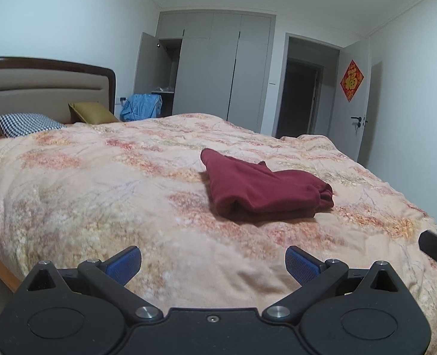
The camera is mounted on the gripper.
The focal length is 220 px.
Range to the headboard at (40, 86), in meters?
I'd say 1.165 metres.
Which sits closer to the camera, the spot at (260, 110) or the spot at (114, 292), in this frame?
Closer: the spot at (114, 292)
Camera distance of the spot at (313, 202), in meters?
Approximately 0.363 metres.
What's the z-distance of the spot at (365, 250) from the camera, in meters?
Somewhere near 0.314 metres.
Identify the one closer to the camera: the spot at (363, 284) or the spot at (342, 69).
The spot at (363, 284), by the look of it.
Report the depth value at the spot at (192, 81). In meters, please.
2.985 metres, roughly.
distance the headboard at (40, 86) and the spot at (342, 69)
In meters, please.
approx 3.341 metres
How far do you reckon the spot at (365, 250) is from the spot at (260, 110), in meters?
Just about 2.856 metres.
